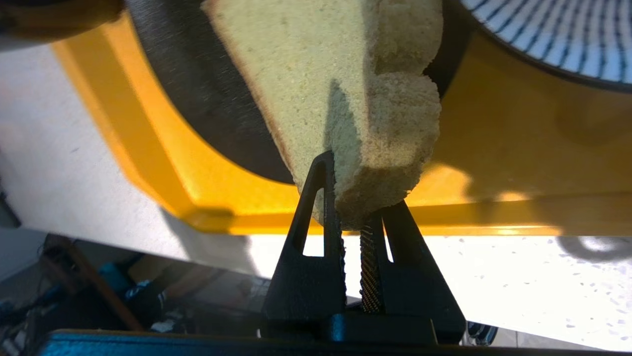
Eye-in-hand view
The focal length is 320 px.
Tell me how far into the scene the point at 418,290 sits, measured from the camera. Approximately 7.5 cm.
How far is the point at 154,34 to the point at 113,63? Estimated: 10.1 cm.
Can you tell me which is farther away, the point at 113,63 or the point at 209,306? Looks like the point at 209,306.
